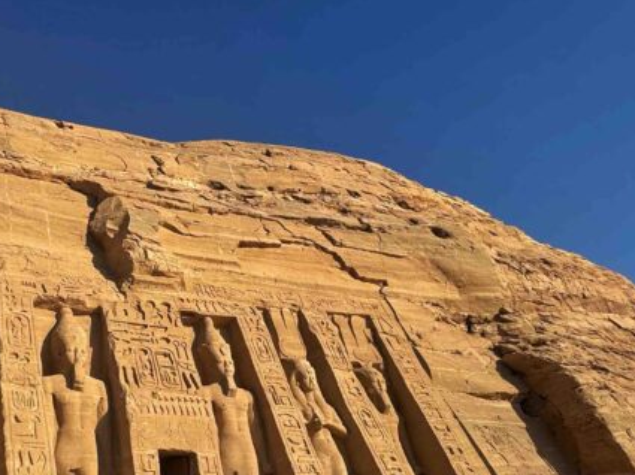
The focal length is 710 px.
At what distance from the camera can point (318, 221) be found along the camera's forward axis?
23.8 m

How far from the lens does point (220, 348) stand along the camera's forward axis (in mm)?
17590

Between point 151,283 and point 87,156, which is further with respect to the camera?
point 87,156

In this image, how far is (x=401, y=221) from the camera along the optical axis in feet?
85.2

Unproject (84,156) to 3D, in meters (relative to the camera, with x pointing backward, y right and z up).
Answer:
(-21.38, -7.36, 2.54)

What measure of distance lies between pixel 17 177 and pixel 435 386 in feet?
42.8

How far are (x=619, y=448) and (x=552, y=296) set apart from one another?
7.91 meters

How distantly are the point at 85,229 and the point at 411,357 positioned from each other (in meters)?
9.93

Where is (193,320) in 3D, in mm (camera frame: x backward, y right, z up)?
(-18278, -3340, -2218)

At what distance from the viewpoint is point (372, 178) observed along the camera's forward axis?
1153 inches

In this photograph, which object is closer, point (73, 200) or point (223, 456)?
point (223, 456)

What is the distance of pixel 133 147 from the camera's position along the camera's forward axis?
23.6 metres

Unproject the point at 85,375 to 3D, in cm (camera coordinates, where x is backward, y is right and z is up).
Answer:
(-1481, -514, -307)

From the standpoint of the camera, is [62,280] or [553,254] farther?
[553,254]

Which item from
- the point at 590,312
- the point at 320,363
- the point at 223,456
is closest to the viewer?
the point at 223,456

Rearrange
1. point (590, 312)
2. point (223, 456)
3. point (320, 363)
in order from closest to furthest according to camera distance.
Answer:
1. point (223, 456)
2. point (320, 363)
3. point (590, 312)

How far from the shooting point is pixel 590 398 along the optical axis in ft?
68.5

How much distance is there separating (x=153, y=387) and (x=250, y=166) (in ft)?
39.4

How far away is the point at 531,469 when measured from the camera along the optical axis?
62.7 feet

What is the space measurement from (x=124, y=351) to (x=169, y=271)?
121 inches

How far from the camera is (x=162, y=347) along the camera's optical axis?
16734 mm

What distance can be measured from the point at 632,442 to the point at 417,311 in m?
6.64

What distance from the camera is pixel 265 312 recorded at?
64.3 feet
